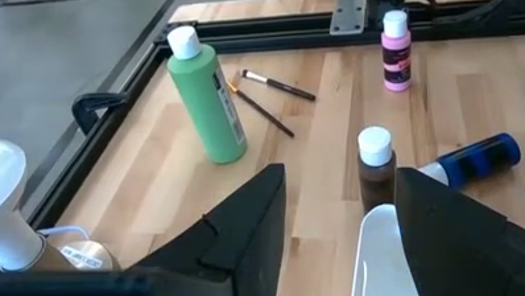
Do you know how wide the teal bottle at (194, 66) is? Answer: 4.6 cm
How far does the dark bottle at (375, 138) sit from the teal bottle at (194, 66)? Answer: 18.7 cm
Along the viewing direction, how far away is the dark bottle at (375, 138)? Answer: 35.2 cm
